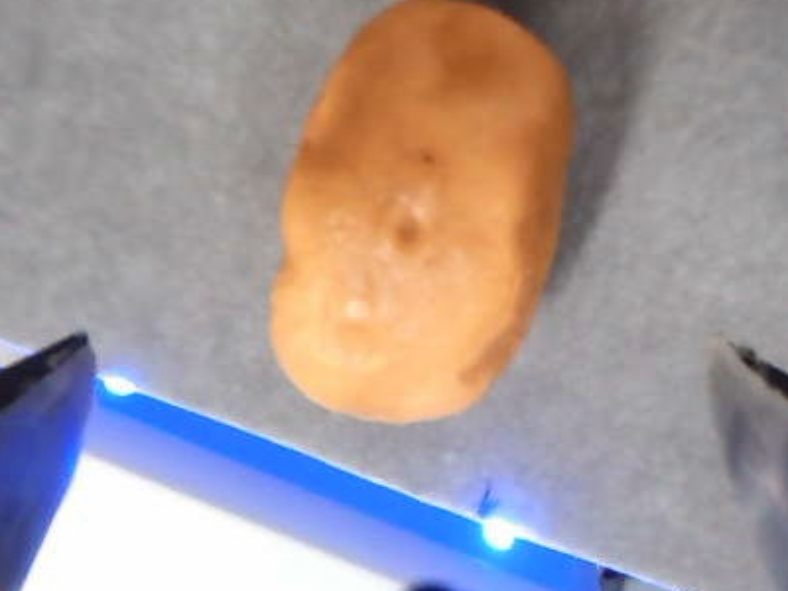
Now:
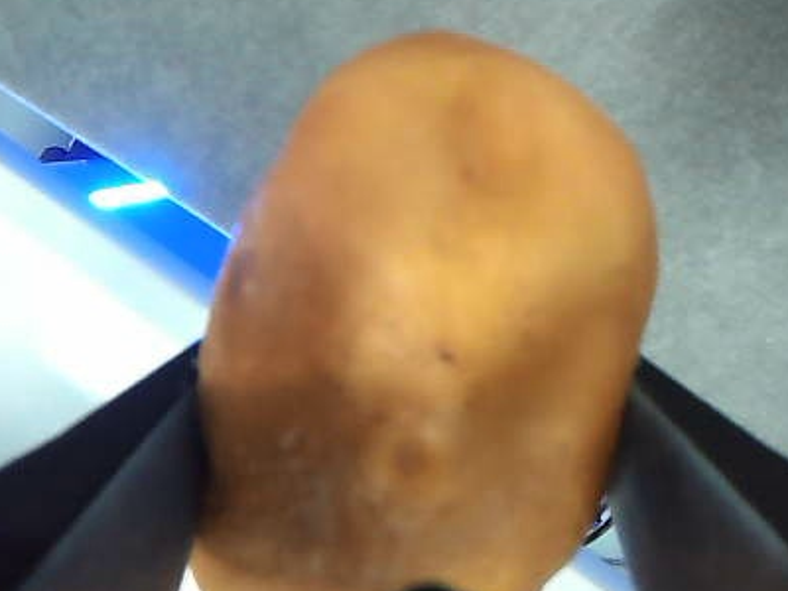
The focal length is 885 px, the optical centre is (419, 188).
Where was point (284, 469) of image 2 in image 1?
moved
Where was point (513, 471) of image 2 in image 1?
moved
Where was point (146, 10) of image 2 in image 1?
[86, 192]
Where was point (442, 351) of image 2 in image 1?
moved
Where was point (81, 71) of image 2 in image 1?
[38, 286]
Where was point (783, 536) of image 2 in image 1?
on the gripper
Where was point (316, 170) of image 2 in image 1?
moved
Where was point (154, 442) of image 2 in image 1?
on the gripper
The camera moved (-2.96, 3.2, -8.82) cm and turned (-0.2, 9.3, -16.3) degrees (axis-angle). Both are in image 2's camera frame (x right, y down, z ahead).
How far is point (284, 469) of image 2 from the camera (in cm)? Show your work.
In image 1: it moved, so can't triangulate
Depth ~ 9.8 cm
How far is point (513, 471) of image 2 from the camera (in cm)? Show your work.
In image 1: it moved, so can't triangulate
Depth ~ 9.6 cm
